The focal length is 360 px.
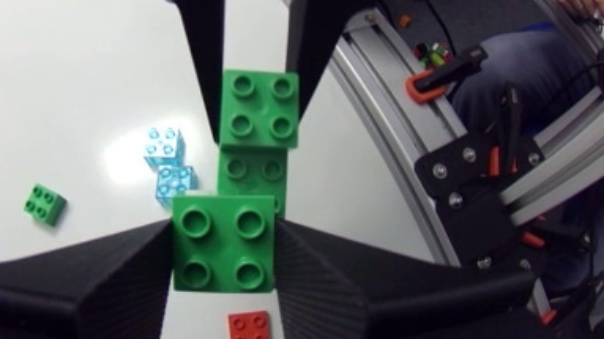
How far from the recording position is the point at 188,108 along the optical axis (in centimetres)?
34.9

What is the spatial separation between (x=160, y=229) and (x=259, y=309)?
22.1cm

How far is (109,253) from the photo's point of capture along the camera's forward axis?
0.061 meters

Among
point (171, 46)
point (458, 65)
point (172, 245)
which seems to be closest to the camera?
point (172, 245)

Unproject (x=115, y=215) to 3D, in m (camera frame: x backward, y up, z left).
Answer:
(-0.296, -0.046, 0.168)

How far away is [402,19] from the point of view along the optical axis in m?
1.402

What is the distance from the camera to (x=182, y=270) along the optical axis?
0.323 feet

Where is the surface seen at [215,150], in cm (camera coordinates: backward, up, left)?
(-33.3, 1.8, 8.2)

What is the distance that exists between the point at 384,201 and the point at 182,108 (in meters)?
0.221

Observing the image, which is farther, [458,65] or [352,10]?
[458,65]

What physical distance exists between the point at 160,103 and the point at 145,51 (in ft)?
0.266

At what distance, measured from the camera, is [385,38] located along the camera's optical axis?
368 millimetres

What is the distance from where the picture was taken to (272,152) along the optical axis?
152 millimetres

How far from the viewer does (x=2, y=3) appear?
1.282ft

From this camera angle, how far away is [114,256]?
0.196ft

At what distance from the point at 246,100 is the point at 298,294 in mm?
87

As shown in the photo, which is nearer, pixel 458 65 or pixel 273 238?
pixel 273 238

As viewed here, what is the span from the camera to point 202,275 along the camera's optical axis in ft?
0.334

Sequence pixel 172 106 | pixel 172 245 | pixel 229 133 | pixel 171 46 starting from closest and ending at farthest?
1. pixel 172 245
2. pixel 229 133
3. pixel 172 106
4. pixel 171 46

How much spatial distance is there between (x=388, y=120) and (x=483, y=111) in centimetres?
49.3

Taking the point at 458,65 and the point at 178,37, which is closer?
the point at 458,65

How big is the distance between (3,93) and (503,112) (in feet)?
1.882

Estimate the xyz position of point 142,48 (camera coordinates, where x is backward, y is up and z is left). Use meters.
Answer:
(-0.374, 0.143, 0.184)
